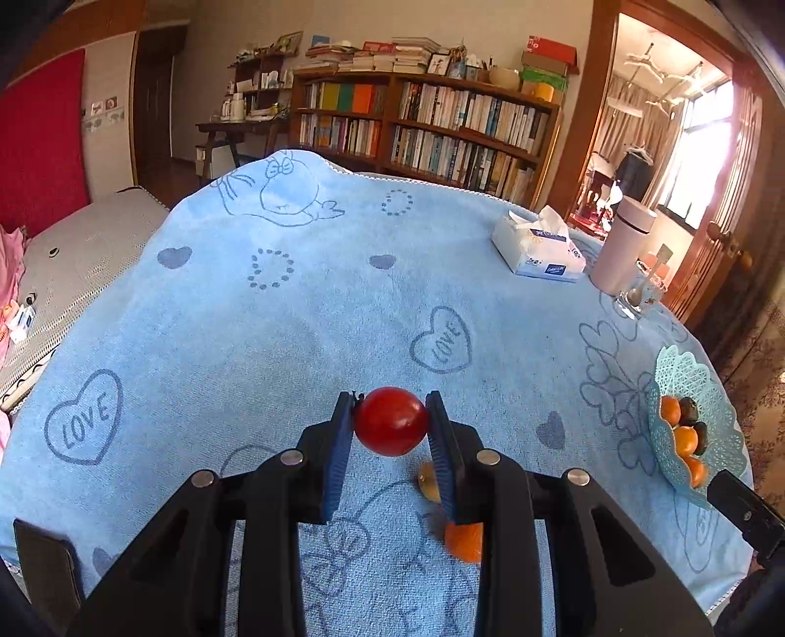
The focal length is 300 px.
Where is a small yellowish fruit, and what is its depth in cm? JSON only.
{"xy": [428, 483], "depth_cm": 16.0}
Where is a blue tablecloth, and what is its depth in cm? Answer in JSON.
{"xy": [294, 319], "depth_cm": 25.6}
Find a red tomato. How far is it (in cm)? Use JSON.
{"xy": [391, 422], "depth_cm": 10.9}
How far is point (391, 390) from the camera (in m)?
0.116
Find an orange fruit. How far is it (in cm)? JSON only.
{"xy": [464, 542], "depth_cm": 12.8}
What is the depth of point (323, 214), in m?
0.412
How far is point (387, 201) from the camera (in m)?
0.453
